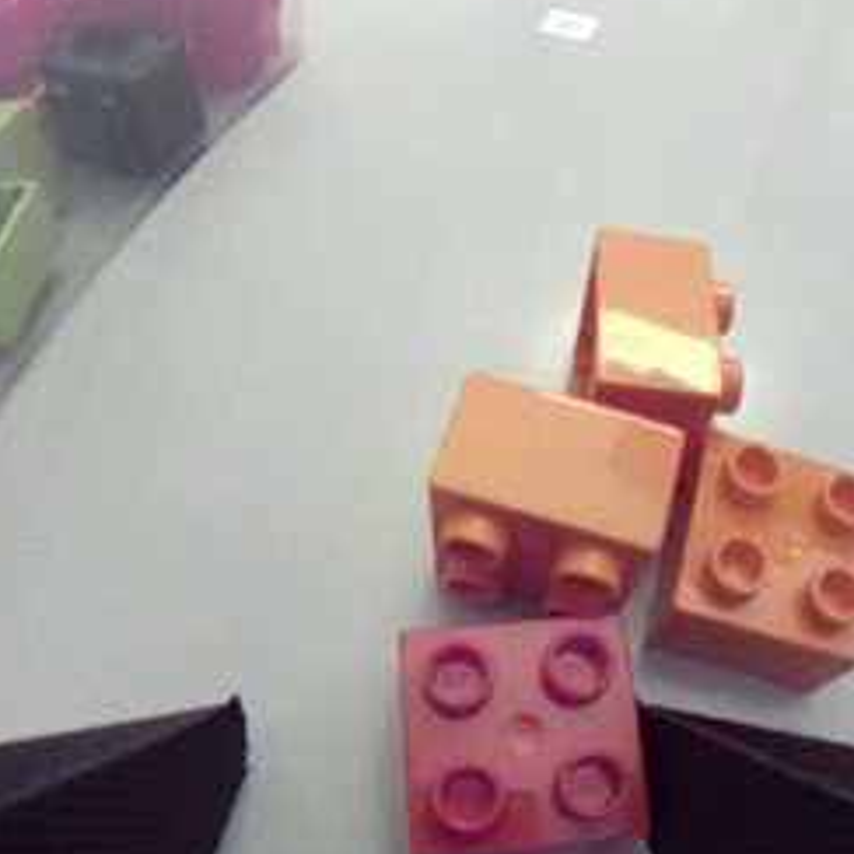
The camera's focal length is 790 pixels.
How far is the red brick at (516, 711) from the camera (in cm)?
10.4
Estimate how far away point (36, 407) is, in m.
0.148
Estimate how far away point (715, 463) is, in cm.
11.6
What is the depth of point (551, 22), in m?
0.201
